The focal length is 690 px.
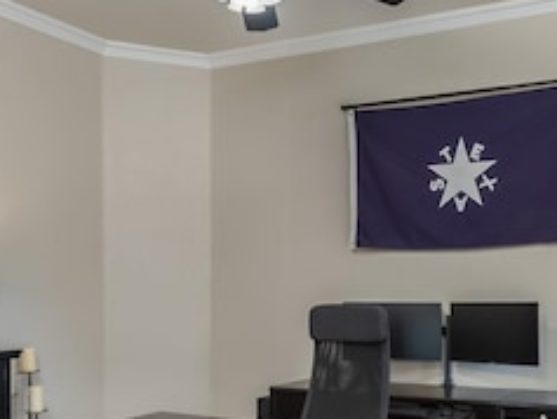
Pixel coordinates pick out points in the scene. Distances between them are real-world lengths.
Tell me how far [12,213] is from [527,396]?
3.28m

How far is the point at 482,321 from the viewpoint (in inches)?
149

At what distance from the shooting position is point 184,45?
530 cm

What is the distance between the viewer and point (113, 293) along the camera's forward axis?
203 inches

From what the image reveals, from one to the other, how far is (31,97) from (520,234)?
3163 mm

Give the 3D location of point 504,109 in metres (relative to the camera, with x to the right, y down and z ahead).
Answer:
(1.35, -0.59, 4.00)

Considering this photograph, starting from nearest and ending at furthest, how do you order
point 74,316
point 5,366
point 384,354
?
1. point 384,354
2. point 5,366
3. point 74,316

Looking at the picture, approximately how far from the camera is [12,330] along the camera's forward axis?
460 cm

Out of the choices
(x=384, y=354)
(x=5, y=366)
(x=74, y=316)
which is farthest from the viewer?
(x=74, y=316)

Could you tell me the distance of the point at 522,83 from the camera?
400 centimetres

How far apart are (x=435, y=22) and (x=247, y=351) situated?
2578 millimetres

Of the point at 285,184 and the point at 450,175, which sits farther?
the point at 285,184

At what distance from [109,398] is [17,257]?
1.13 metres

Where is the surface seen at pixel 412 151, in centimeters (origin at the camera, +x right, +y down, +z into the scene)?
(86, -36, 436)

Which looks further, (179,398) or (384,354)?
(179,398)

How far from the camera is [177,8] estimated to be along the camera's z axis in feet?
15.2

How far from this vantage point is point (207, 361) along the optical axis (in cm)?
519

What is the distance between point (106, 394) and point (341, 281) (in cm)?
182

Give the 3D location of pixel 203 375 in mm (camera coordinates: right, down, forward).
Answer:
(-511, 1222, 5167)

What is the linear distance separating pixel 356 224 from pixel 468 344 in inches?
45.2

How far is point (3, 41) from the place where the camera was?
4.78 meters

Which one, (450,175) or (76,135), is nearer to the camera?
(450,175)

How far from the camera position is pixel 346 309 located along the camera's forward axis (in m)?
3.24
